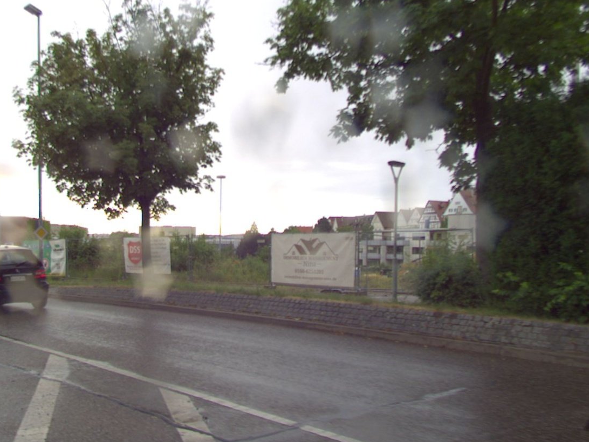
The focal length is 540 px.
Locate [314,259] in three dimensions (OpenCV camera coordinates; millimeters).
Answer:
(608, 1293, 18586)

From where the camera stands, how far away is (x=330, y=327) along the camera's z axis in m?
9.14

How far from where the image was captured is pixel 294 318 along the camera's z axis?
9.75 metres

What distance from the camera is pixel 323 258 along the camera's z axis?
18.4 meters

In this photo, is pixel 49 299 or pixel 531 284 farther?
pixel 49 299

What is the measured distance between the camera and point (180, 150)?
15533mm

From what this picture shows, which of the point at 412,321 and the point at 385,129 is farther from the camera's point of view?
the point at 385,129

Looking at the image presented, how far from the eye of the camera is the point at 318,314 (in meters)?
9.75

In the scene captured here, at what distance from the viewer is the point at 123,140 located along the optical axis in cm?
1251

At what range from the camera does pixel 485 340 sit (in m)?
7.79

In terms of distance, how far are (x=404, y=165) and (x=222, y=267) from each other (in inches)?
439

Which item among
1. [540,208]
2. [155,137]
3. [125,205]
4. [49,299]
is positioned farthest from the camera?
[125,205]

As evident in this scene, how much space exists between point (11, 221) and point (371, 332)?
234ft

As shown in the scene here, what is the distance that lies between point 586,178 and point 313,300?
14.9ft

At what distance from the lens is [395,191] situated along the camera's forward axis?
12510 mm

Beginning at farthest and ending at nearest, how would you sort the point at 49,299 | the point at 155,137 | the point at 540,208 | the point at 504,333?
the point at 155,137 → the point at 49,299 → the point at 540,208 → the point at 504,333

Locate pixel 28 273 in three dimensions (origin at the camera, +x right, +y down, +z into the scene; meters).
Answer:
(-5.86, 1.12, 11.10)

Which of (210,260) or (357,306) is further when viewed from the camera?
(210,260)

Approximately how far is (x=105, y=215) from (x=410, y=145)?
8740 millimetres

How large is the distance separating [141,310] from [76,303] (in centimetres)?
308

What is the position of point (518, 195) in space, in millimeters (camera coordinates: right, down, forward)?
(3224, -349, 8597)

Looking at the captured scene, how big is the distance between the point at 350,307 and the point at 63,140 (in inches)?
339

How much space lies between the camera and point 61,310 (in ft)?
38.8
